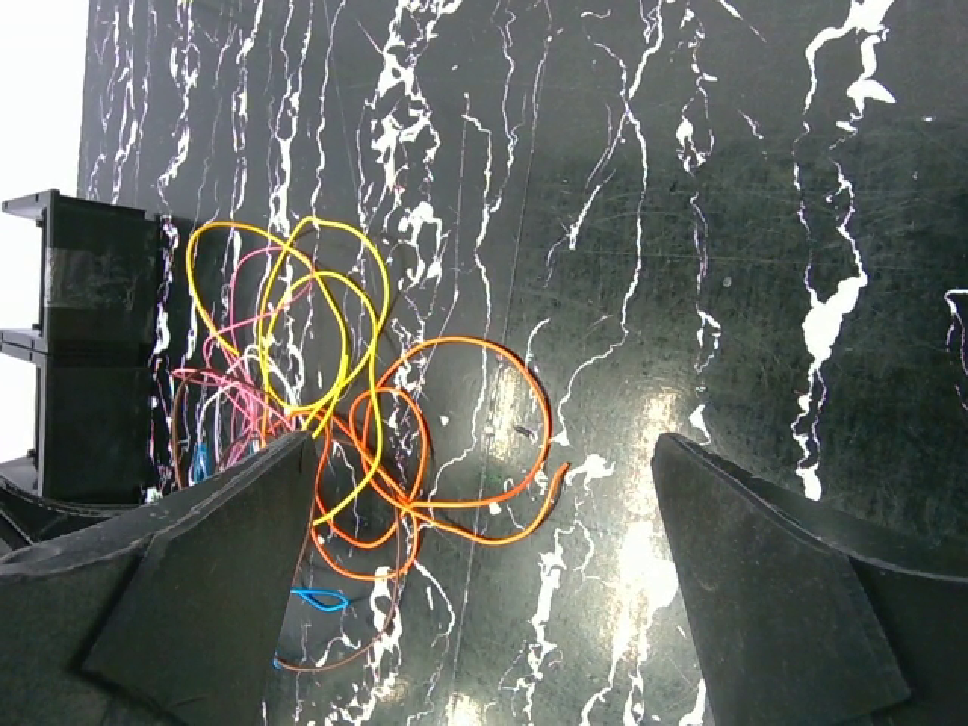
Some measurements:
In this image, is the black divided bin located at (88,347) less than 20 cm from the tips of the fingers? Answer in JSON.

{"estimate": false}

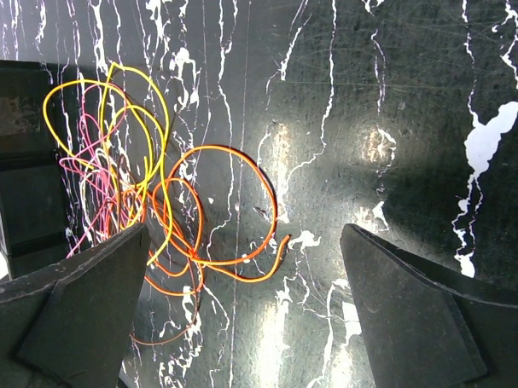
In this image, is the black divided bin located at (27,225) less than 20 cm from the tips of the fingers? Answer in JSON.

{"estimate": false}

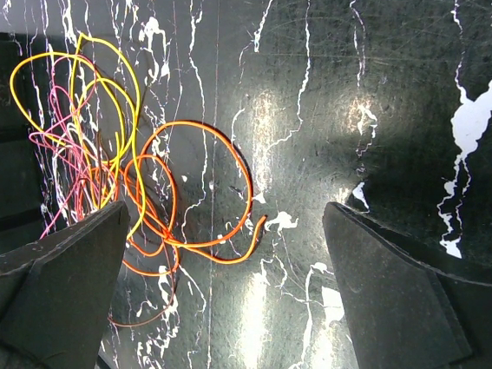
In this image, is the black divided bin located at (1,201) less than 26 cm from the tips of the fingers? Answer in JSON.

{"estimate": false}

